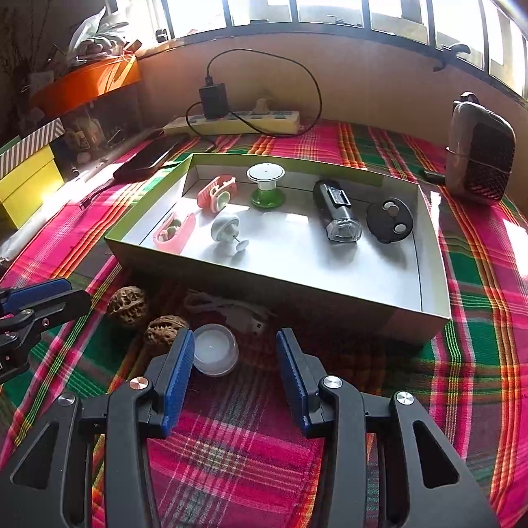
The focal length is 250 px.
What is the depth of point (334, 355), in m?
0.13
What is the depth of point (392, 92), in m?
0.31
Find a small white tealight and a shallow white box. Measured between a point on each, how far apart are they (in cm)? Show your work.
Small white tealight: at (215, 353), depth ≈ 12.7 cm
Shallow white box: at (275, 291), depth ≈ 13.7 cm
Difference in the image plane ≈ 4.5 cm
Depth difference = 13.7 − 12.7 = 1.0 cm
Straight-line distance = √(difference in the image plane² + depth difference²) = √(4.5² + 1.0²) = 4.6 cm
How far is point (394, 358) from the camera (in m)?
0.12
